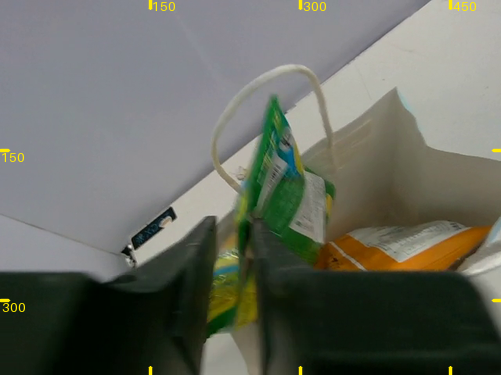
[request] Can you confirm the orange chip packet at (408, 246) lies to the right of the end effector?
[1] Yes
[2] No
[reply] 1
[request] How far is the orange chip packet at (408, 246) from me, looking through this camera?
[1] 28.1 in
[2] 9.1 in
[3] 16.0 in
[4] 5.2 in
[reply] 2
